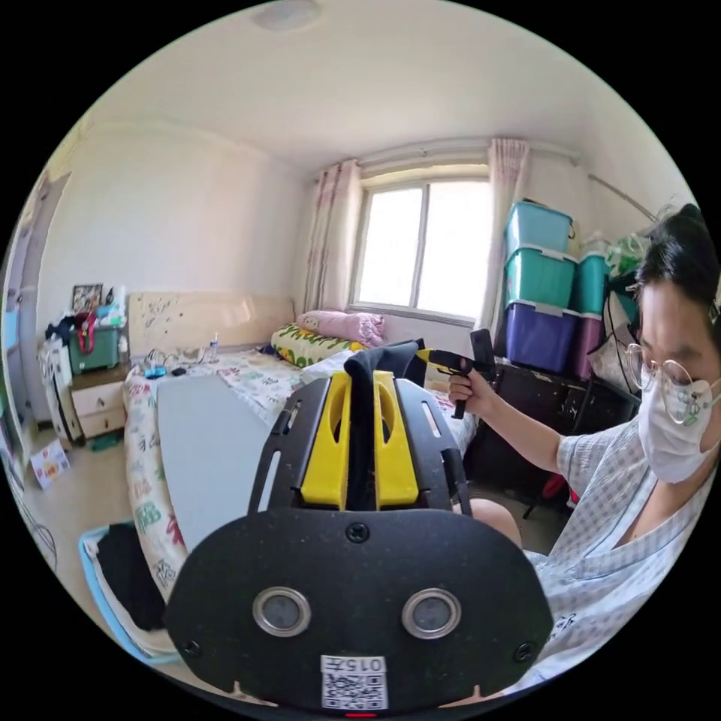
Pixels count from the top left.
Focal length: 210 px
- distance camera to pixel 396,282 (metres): 1.95
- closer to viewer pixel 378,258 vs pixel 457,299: pixel 457,299
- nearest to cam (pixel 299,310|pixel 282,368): pixel 282,368
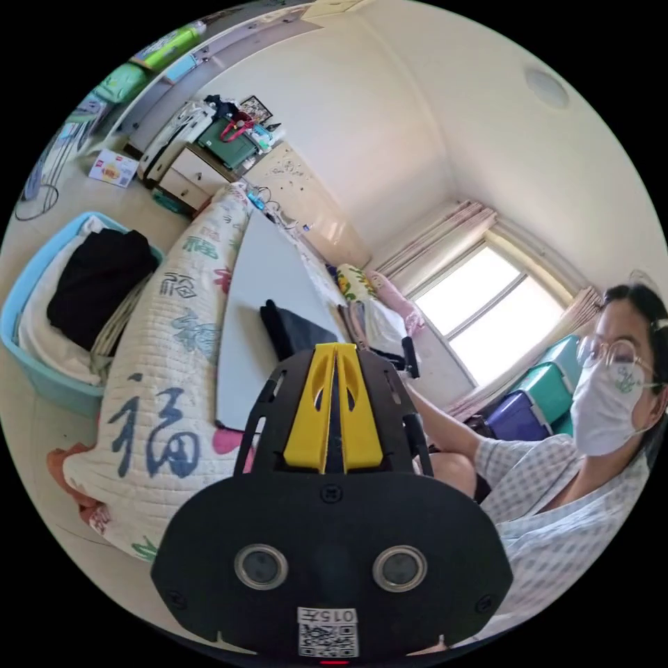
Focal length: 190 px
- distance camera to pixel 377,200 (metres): 1.96
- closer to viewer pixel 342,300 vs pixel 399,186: pixel 342,300
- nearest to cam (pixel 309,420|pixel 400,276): pixel 309,420
